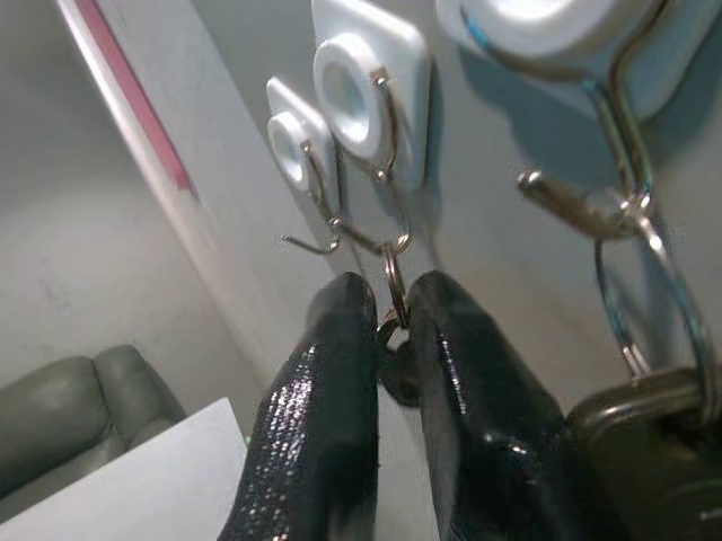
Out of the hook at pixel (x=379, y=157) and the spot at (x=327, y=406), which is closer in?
the spot at (x=327, y=406)
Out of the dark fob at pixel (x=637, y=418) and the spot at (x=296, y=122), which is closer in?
the dark fob at pixel (x=637, y=418)
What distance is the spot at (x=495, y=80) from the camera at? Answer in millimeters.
78 mm
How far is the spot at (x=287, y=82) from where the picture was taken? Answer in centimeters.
15.8 cm
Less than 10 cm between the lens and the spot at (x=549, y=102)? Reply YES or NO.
YES
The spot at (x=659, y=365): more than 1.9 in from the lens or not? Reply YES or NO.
YES
